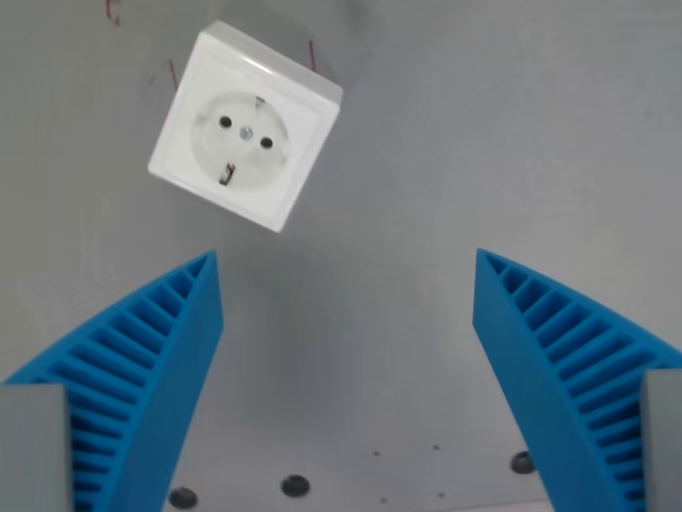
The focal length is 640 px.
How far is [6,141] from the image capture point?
307mm

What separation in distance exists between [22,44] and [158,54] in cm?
6.0

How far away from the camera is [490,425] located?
380 mm

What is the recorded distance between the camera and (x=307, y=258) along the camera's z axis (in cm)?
33.4

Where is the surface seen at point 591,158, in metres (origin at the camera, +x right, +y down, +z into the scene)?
(0.120, -0.051, 0.315)

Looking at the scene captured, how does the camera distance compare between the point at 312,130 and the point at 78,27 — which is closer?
the point at 312,130

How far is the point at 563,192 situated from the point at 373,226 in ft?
0.314

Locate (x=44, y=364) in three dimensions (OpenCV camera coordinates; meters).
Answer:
(-0.048, 0.016, 0.103)

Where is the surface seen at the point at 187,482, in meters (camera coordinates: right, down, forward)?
(-0.096, 0.133, 0.394)

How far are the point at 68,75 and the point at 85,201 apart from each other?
0.060 meters

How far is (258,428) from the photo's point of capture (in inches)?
14.89

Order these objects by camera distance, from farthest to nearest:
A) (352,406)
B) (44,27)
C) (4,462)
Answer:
(352,406) > (44,27) > (4,462)

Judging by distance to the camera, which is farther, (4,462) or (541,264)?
(541,264)

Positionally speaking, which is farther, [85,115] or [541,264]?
[541,264]

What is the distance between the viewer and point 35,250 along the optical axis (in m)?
0.330

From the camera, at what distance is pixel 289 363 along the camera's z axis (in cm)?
36.0

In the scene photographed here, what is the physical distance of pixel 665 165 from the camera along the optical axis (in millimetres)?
317

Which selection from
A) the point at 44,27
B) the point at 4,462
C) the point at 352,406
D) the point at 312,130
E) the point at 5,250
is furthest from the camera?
the point at 352,406

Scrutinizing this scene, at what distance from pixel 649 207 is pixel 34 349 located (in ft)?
1.088

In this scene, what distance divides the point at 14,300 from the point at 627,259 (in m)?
0.321

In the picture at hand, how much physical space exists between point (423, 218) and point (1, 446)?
25.7 centimetres

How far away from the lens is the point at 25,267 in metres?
0.333

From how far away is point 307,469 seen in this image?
0.392m
